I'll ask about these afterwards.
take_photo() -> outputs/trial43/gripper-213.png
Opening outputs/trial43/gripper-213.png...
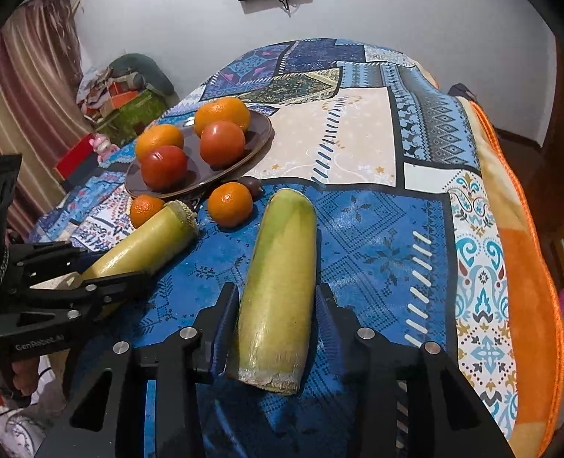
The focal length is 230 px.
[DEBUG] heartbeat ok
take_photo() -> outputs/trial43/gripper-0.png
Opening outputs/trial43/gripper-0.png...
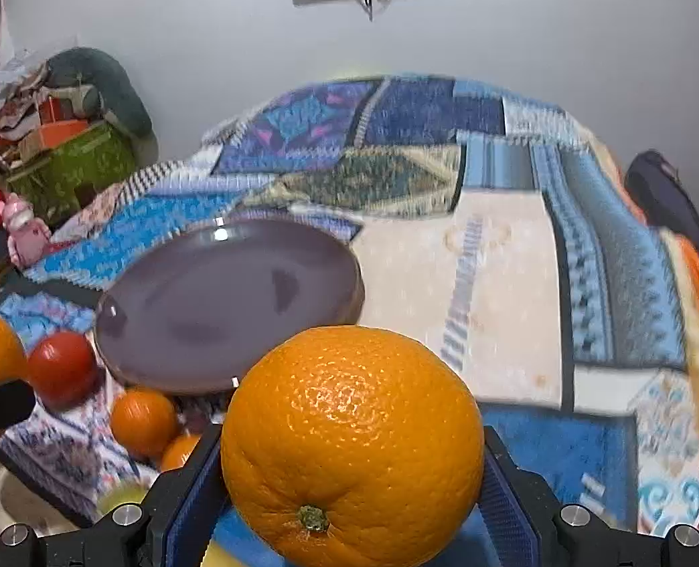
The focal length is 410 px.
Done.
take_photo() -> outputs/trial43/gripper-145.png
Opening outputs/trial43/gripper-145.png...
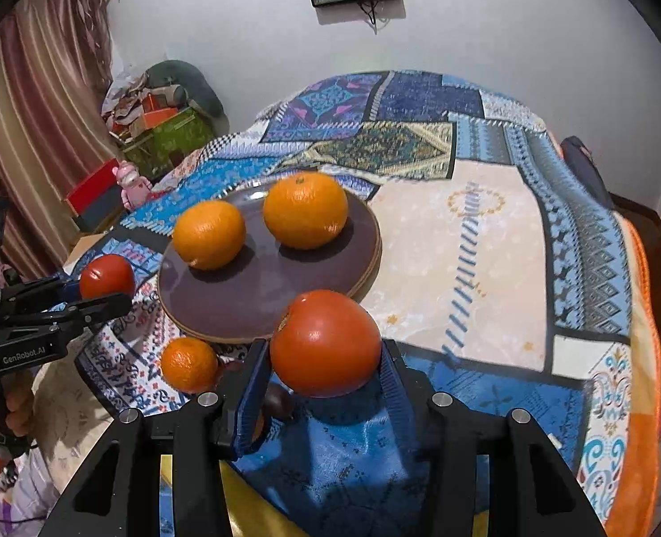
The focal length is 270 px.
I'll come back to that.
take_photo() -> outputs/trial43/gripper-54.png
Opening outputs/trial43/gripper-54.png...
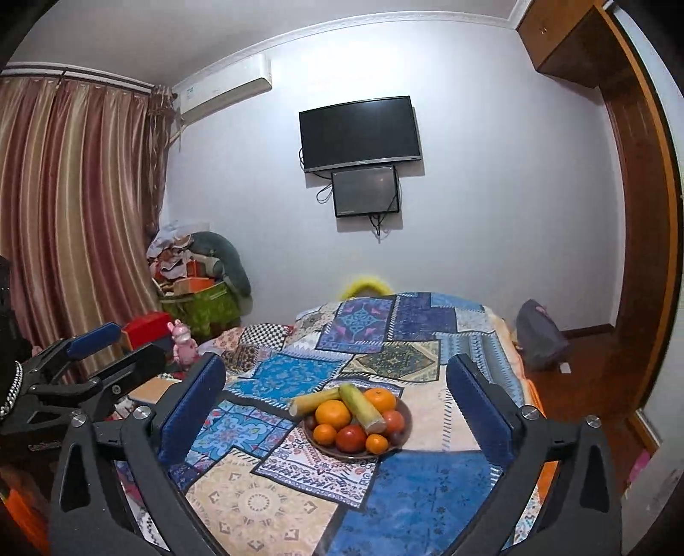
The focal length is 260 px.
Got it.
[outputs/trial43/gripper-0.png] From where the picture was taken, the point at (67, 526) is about 14.2 centimetres away.
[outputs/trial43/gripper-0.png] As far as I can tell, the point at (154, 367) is 22.9 centimetres from the camera.
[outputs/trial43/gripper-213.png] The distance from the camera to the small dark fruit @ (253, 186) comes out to 18.2 centimetres.
